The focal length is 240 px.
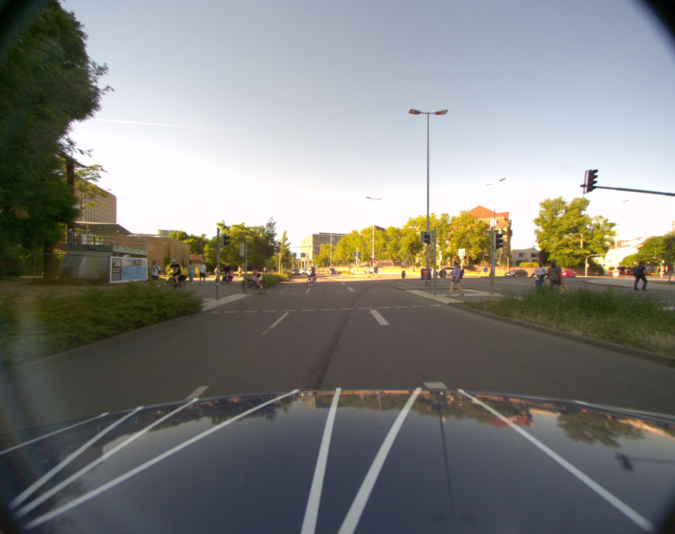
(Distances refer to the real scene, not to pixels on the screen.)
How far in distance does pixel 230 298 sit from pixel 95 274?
11.2 meters

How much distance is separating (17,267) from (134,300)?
80.9 feet

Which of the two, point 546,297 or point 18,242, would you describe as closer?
point 546,297

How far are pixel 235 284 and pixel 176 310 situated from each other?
49.9ft

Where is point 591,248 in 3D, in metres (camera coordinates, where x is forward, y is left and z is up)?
(61.05, -65.14, 5.35)

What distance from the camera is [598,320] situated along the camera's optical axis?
6303 mm

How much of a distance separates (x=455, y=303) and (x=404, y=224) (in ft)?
236

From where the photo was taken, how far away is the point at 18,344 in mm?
3898

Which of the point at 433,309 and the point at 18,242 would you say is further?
the point at 18,242

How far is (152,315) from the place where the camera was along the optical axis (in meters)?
6.13

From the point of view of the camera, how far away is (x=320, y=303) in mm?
11095

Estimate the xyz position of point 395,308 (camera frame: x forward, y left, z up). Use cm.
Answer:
(934, -223, -153)

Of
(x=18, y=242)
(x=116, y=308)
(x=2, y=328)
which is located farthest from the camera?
(x=18, y=242)

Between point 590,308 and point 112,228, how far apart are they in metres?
74.1

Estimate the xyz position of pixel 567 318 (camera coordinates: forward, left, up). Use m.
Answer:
(6.40, -6.17, -1.32)

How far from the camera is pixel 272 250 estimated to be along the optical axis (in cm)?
2057

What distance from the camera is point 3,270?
1714cm

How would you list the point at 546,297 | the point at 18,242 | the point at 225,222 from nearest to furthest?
the point at 546,297
the point at 18,242
the point at 225,222

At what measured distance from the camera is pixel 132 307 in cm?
595

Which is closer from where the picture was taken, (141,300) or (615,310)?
(141,300)

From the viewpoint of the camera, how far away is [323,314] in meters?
8.44

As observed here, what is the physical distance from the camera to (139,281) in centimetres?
1771

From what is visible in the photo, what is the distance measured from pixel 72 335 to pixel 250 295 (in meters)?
9.79
